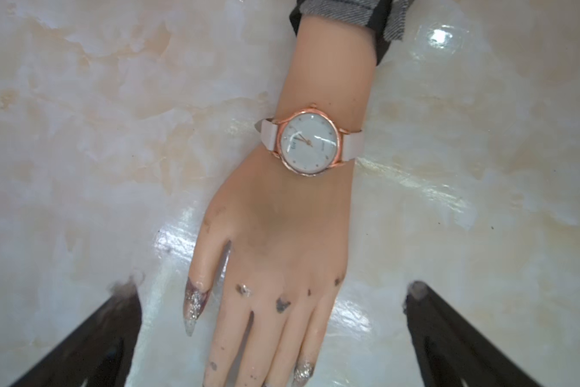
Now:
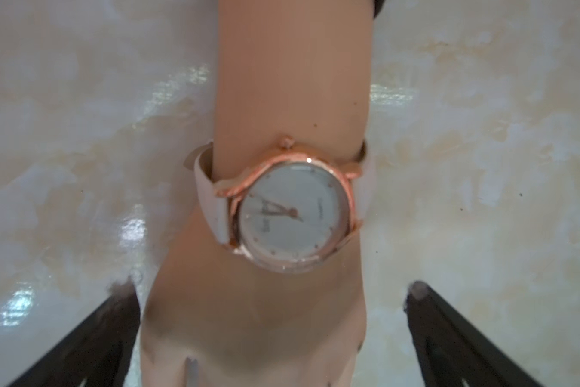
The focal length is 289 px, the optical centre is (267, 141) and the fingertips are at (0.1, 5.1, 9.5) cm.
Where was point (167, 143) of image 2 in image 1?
[247, 115]
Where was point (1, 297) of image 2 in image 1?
[133, 179]
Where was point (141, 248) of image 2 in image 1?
[214, 175]
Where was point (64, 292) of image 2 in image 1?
[164, 188]
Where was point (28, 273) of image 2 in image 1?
[150, 169]
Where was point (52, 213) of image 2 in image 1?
[174, 138]
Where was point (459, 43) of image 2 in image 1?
[448, 100]
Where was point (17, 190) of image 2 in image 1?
[162, 119]
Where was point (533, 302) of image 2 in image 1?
[502, 332]
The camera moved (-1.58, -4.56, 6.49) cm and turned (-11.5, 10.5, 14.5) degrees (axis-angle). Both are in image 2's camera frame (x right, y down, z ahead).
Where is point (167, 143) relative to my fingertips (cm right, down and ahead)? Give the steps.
In image 1: (247, 115)
Lens distortion: small
Corrected for the turn = (247, 115) rotated by (11.5, -10.5, -14.5) degrees = (177, 67)
Parallax in y = 67 − 143 = -76 px
Pixels from centre = 67 − 141 = -74 px
Depth = (focal length × move down − pixels from centre × move ahead) ÷ parallax = (289 × (-4.56) − (-74) × 6.49) ÷ (-76) = (-1317.84 − (-480.26)) ÷ (-76) = -837.58 ÷ (-76) = 11.0 cm
Right of the camera = (x − centre x) × depth ÷ focal length = (167 − 267) × 11.0 ÷ 289 = -3.8 cm
Down from the camera = (y − centre y) × depth ÷ focal length = (143 − 141) × 11.0 ÷ 289 = 0.1 cm
From the fingertips = (right, down, depth) − fingertips = (-3.8, 0.1, 11.0) − (0.1, 5.1, 9.5) = (-3.9, -5.0, 1.5) cm
Between the fingers? no
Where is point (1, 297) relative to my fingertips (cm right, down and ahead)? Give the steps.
In image 1: (133, 179)
Lens distortion: small
Corrected for the turn = (133, 179) rotated by (11.5, -10.5, -14.5) degrees = (74, 164)
Parallax in y = 164 − 297 = -133 px
Pixels from centre = 164 − 141 = 23 px
Depth = (focal length × move down − pixels from centre × move ahead) ÷ parallax = (289 × (-4.56) − 23 × 6.49) ÷ (-133) = (-1317.84 − 149.27) ÷ (-133) = -1467.11 ÷ (-133) = 11.0 cm
Right of the camera ≈ -10.1 cm
Down from the camera ≈ 5.5 cm
From the fingertips = (right, down, depth) − fingertips = (-10.1, 5.5, 11.0) − (0.1, 5.1, 9.5) = (-10.2, 0.4, 1.5) cm
Between the fingers? no
